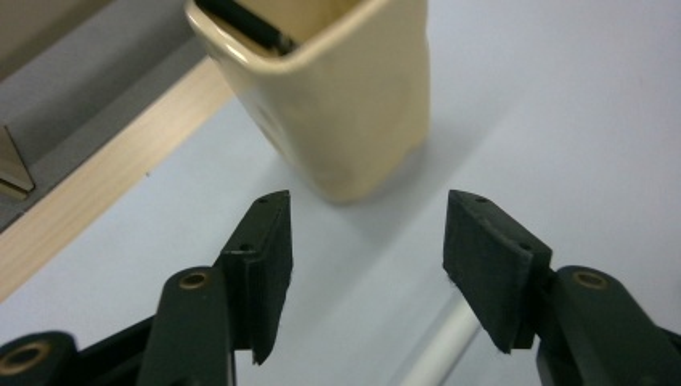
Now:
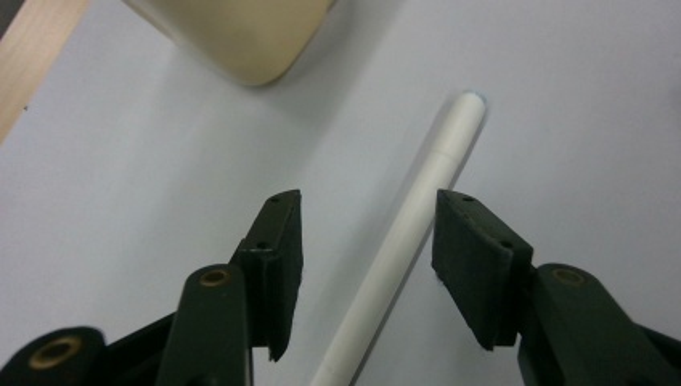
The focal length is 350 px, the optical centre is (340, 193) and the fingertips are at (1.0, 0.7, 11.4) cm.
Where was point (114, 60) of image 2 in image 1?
[226, 154]
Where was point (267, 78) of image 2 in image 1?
[348, 196]
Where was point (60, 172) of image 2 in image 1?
[159, 231]
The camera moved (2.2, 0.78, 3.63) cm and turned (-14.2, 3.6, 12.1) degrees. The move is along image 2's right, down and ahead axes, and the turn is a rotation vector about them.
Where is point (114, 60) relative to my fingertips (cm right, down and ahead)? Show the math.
Match in image 1: (226, 154)
Lens distortion: small
With the camera's turn undone = (226, 154) rotated by (14.2, -3.6, -12.1) degrees = (179, 90)
Disparity in x = 179 − 114 = 65 px
Pixels from centre = 179 − 340 = -161 px
Depth = (focal length × move right − pixels from centre × move ahead) ÷ disparity = (350 × 2.2 − (-161) × 3.63) ÷ 65 = (770 − (-584.43)) ÷ 65 = 1354.43 ÷ 65 = 20.8 cm
Right of the camera ≈ -13.6 cm
Down from the camera ≈ -8.0 cm
Offset = (right, down, depth) − fingertips = (-13.6, -8.0, 20.8) − (1.0, 0.7, 11.4) = (-14.6, -8.7, 9.4) cm
Is that point where the fingertips would close? no
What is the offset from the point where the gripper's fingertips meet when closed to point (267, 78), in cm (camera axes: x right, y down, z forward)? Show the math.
Match in image 1: (348, 196)
Lens distortion: small
With the camera's turn undone = (348, 196) rotated by (14.2, -3.6, -12.1) degrees = (317, 109)
Disparity in x = 317 − 267 = 50 px
Pixels from centre = 317 − 340 = -23 px
Depth = (focal length × move right − pixels from centre × move ahead) ÷ disparity = (350 × 2.2 − (-23) × 3.63) ÷ 50 = (770 − (-83.49)) ÷ 50 = 853.49 ÷ 50 = 17.1 cm
Right of the camera = (x − centre x) × depth ÷ focal length = (267 − 340) × 17.1 ÷ 350 = -3.6 cm
Down from the camera = (y − centre y) × depth ÷ focal length = (78 − 193) × 17.1 ÷ 350 = -5.6 cm
Offset = (right, down, depth) − fingertips = (-3.6, -5.6, 17.1) − (1.0, 0.7, 11.4) = (-4.6, -6.3, 5.7) cm
Is that point where the fingertips would close? no
